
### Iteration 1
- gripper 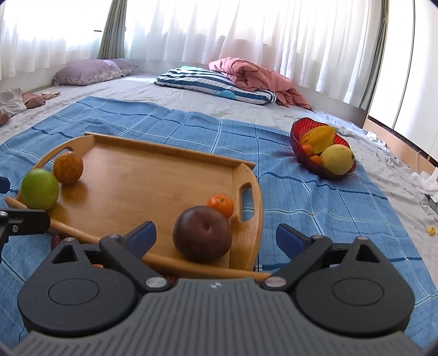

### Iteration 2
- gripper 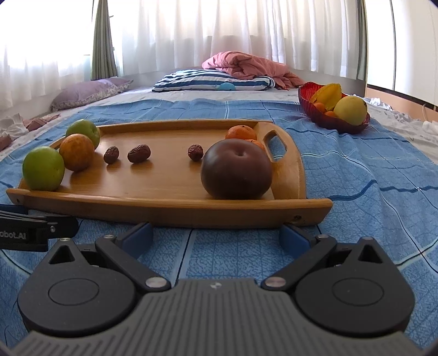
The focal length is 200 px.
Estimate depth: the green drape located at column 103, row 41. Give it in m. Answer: The depth is 1.24 metres.
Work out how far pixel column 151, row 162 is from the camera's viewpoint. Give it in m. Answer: It's roughly 0.25 metres from the lens.
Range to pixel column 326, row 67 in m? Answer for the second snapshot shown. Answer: Depth: 1.37 metres.
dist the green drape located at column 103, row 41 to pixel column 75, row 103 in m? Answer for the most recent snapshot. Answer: They're about 0.71 metres apart.
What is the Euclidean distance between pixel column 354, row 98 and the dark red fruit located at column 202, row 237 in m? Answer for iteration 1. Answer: 1.87 metres or so.
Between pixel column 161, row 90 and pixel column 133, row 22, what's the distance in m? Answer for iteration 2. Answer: Straight line: 0.90 metres.
